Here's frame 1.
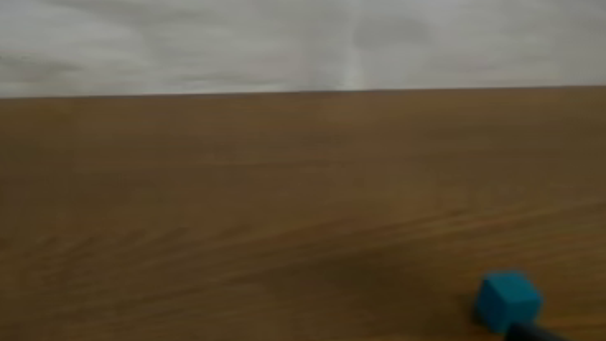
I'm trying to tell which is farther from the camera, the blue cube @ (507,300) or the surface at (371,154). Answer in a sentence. Depth comparison of the blue cube @ (507,300) and the surface at (371,154): the farther is the surface at (371,154).
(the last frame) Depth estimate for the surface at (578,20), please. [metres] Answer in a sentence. From the lens, the surface at (578,20) is about 0.730 meters away.
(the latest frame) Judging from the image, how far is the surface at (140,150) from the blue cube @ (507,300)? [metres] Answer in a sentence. The estimated distance from the blue cube @ (507,300) to the surface at (140,150) is 0.339 meters.
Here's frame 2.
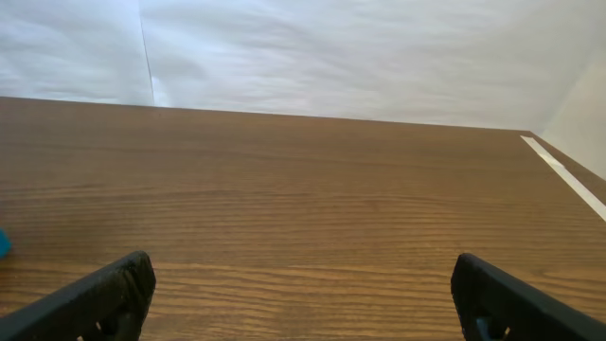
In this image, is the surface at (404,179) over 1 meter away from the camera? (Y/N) N
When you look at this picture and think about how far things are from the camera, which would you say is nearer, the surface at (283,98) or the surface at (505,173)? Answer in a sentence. In this photo, of the surface at (283,98) and the surface at (505,173), the one closer to the camera is the surface at (505,173).
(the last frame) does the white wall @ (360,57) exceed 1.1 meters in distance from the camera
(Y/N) N
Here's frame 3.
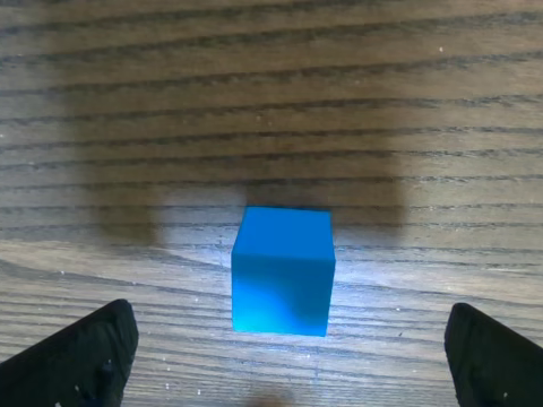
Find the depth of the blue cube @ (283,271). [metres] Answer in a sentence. The range from the camera to the blue cube @ (283,271) is 0.092 meters.
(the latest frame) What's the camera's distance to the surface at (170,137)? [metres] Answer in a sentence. The depth at the surface at (170,137) is 0.107 meters.
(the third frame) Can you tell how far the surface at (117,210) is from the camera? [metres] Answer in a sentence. From the lens, the surface at (117,210) is about 0.119 meters away.
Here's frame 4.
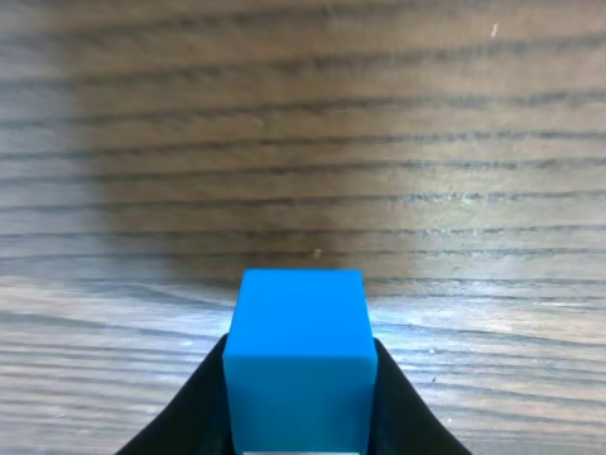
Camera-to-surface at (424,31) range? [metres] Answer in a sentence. The surface at (424,31) lies at roughly 0.081 meters from the camera.
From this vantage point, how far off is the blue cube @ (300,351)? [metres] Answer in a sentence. Measured from the camera, the blue cube @ (300,351) is 0.070 meters away.
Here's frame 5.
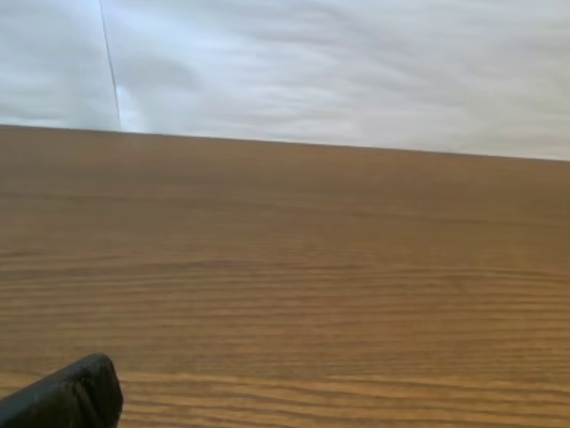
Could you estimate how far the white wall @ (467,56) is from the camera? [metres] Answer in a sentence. From the viewpoint of this photo, the white wall @ (467,56) is 0.560 meters away.
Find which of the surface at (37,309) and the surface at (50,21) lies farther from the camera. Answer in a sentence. Checking the surface at (37,309) against the surface at (50,21), the farther from the camera turns out to be the surface at (50,21).
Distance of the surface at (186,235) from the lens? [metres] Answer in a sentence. Along the camera's viewing axis, the surface at (186,235) is 0.448 meters out.
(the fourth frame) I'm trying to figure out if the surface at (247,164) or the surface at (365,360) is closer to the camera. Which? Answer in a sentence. Comparing the surface at (247,164) and the surface at (365,360), the smaller distance from the camera belongs to the surface at (365,360).
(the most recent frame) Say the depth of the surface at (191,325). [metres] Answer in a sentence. The distance between the lens and the surface at (191,325) is 0.351 meters.
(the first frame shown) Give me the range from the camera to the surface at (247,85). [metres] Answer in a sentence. The surface at (247,85) appears at a camera distance of 0.651 meters.
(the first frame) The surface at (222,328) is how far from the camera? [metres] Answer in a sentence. The surface at (222,328) appears at a camera distance of 0.330 meters.
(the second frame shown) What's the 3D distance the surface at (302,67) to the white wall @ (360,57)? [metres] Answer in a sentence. A straight line from the surface at (302,67) to the white wall @ (360,57) would be 0.110 meters long.
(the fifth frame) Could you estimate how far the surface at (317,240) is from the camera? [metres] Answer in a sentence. From the lens, the surface at (317,240) is about 0.444 meters away.
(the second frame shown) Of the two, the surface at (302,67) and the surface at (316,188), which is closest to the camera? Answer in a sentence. From the camera's viewpoint, the closer of the surface at (302,67) and the surface at (316,188) is the surface at (316,188).
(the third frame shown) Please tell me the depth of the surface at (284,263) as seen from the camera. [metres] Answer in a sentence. The depth at the surface at (284,263) is 0.092 meters.
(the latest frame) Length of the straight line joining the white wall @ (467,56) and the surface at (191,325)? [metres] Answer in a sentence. In the real scene, the white wall @ (467,56) and the surface at (191,325) are separated by 0.447 meters, point to point.
